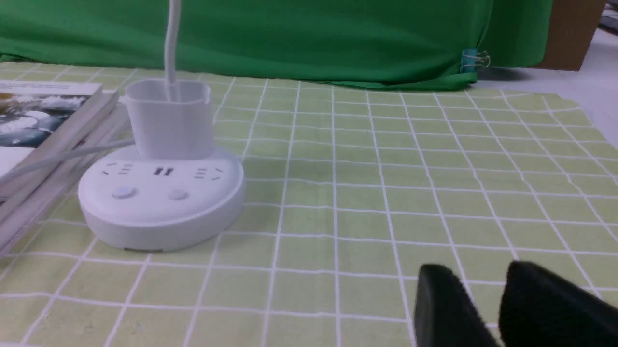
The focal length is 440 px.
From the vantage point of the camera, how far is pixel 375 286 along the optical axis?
32.2cm

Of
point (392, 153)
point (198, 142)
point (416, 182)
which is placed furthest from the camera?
point (392, 153)

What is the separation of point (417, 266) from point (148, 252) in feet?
0.679

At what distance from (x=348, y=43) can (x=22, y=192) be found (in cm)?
43.3

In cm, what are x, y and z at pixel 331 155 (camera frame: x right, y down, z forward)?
(1.5, -2.8, 47.2)

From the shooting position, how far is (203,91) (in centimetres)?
37.5

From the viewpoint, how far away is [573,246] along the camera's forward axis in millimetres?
367

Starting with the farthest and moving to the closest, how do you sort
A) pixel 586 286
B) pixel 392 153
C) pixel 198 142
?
pixel 392 153 > pixel 198 142 > pixel 586 286

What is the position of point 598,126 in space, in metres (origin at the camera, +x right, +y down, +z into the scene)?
(0.363, -0.071, 0.569)

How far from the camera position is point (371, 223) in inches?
14.95

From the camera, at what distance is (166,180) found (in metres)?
0.362

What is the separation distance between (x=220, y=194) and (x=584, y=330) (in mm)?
301

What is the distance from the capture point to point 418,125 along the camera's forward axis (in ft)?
1.775

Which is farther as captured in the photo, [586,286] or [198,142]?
[198,142]

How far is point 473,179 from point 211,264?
0.892 ft

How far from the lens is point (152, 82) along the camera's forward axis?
0.377 meters

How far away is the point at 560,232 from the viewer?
0.383 metres

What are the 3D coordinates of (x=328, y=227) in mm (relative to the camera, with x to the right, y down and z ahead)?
(9, 39, 373)

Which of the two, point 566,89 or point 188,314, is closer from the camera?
point 188,314

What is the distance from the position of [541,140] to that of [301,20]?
344mm

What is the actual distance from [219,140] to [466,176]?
266mm

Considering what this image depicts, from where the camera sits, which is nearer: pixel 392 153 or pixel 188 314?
pixel 188 314

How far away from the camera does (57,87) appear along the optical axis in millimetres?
487
